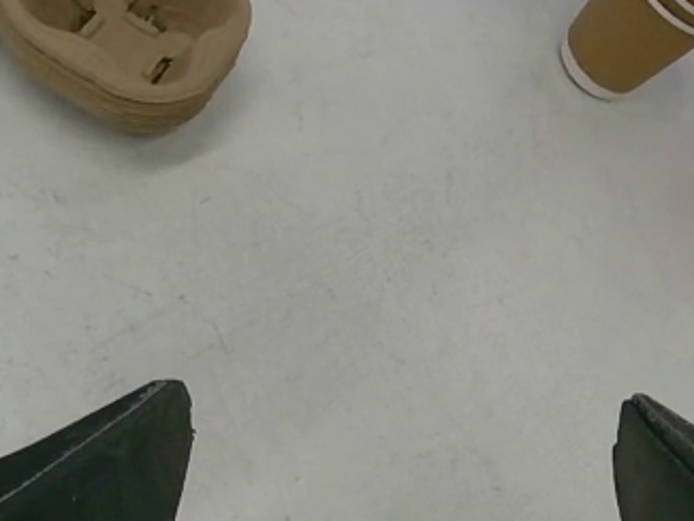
When you look at this photo, can you tell me which of the two, point (445, 481) or point (656, 361), is positioned farther away from the camera that took it? Return JSON. -> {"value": "point (656, 361)"}
Which has the larger distance to the camera, point (161, 477) or point (443, 246)? Return JSON. -> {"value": "point (443, 246)"}
Not the pixel distance, the real one: how far is point (656, 361) from point (310, 408), in cm? Return JSON. -> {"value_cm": 23.2}
is the camera less than 70 cm away from point (569, 272)
Return JSON. -> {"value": true}
What's the depth of point (310, 408) in this frame, in cm? Return JSON. -> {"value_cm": 43.1}
